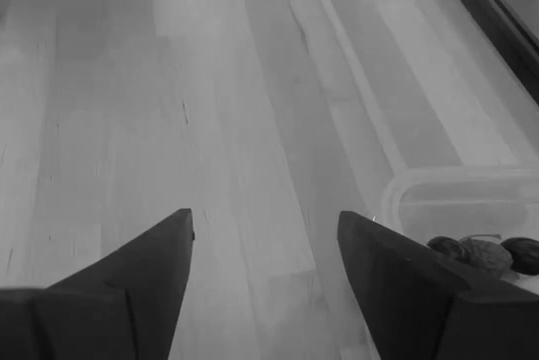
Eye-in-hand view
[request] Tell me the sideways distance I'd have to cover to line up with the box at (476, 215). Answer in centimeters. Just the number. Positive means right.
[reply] +16.3
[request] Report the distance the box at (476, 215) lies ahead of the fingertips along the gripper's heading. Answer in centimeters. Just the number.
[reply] 11.3
